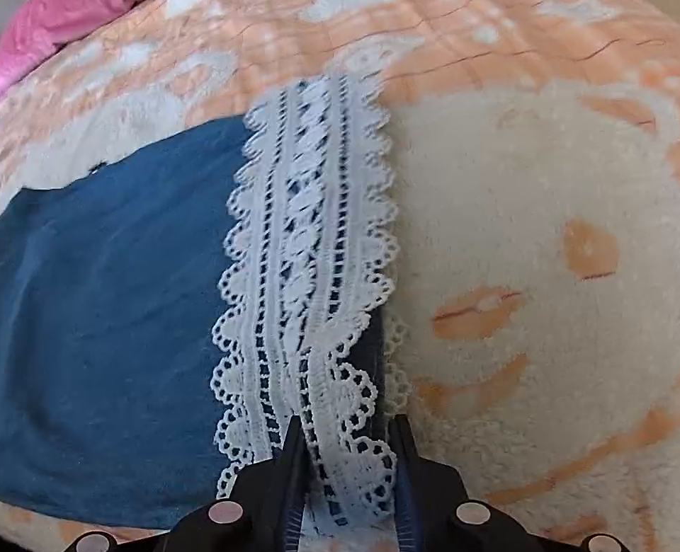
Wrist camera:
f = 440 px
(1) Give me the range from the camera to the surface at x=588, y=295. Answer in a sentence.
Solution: The camera sees the surface at x=588, y=295 at a depth of 12.8 centimeters.
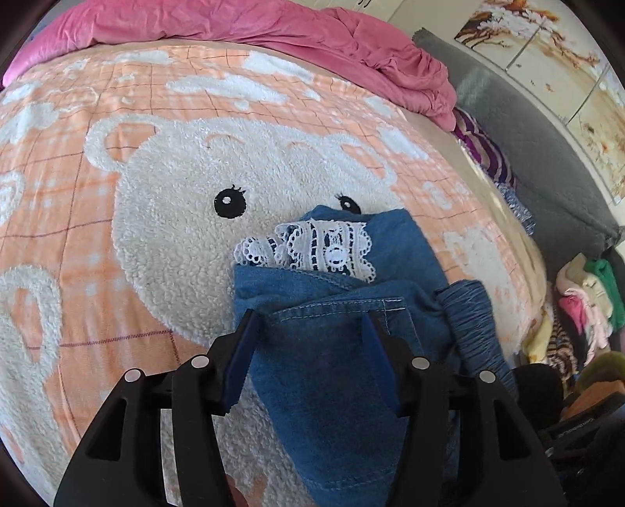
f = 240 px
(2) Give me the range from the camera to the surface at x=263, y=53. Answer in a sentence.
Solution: The camera sees the surface at x=263, y=53 at a depth of 32.8 centimeters.
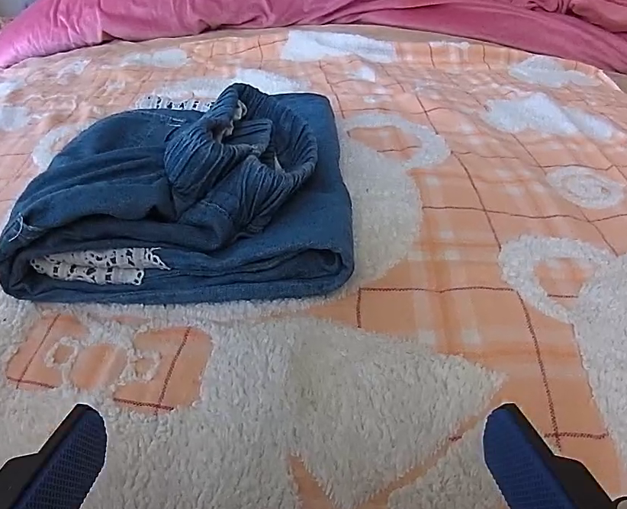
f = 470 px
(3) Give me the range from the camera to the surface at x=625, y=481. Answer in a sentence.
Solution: The camera sees the surface at x=625, y=481 at a depth of 12.6 centimeters.
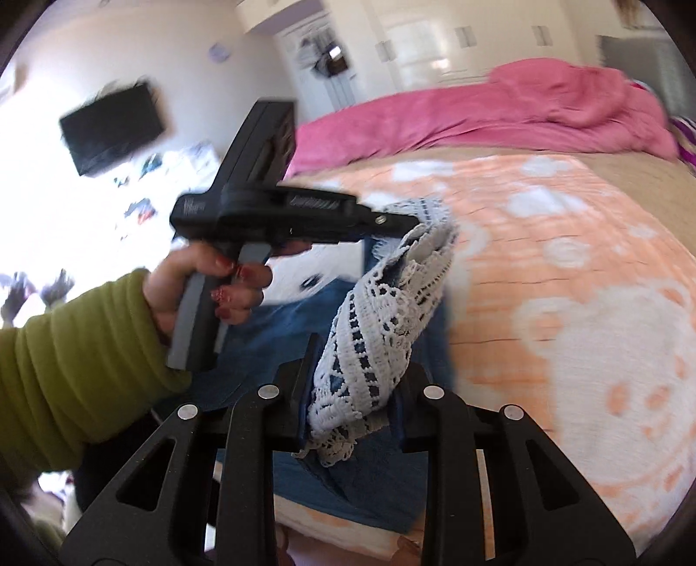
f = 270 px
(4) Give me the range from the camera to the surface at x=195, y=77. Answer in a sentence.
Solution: The camera sees the surface at x=195, y=77 at a depth of 154.9 centimeters.
